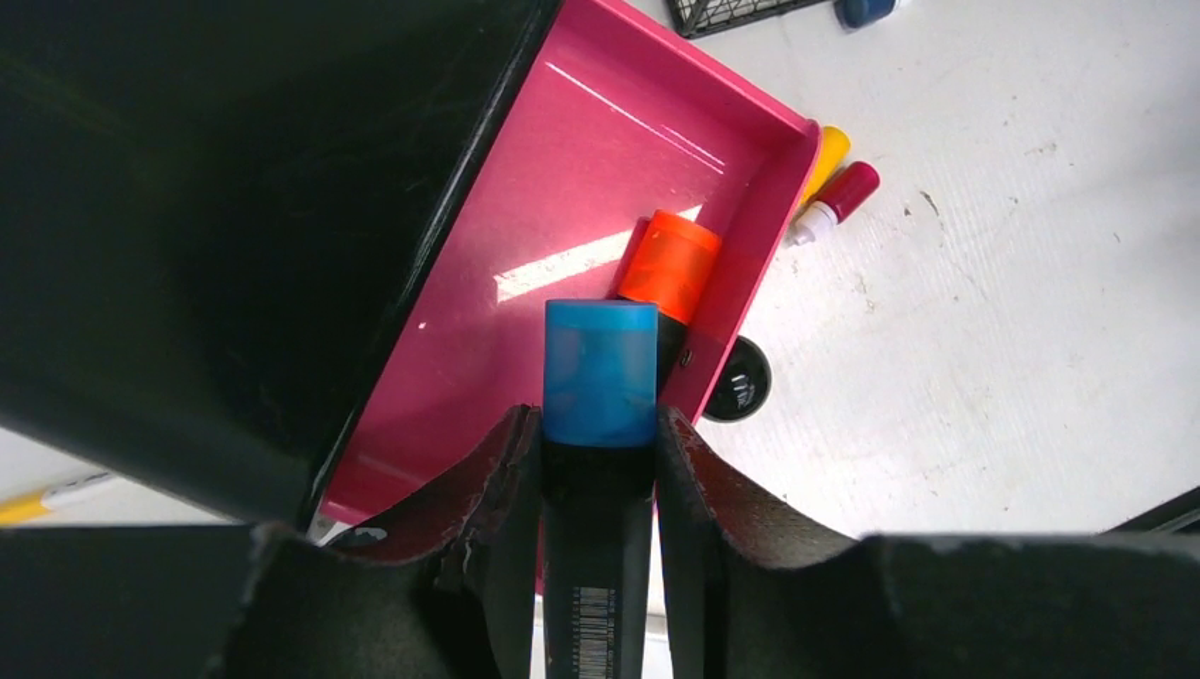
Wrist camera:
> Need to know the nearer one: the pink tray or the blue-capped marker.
the blue-capped marker
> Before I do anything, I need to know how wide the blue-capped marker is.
25 mm
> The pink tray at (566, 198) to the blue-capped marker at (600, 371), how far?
96 mm
